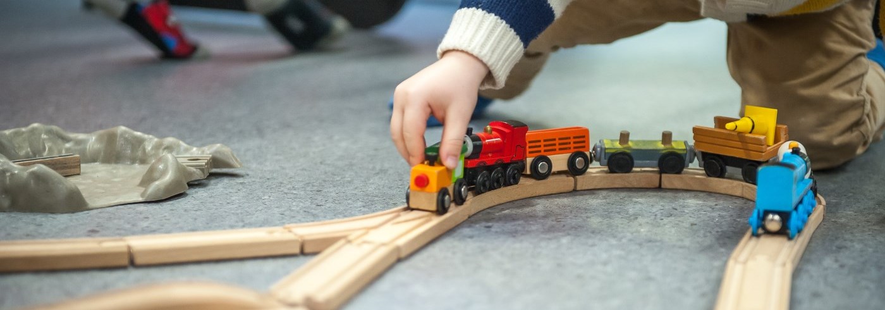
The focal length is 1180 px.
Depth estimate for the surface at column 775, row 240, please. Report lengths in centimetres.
Approximately 89.0 centimetres.

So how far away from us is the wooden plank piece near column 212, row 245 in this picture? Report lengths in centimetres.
Roughly 86.2 centimetres from the viewpoint.

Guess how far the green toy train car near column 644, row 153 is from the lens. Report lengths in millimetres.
Somewhere near 1063 millimetres.

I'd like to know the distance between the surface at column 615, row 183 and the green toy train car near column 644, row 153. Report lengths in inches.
My estimate is 1.5 inches.

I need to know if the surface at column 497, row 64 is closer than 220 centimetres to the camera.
Yes.

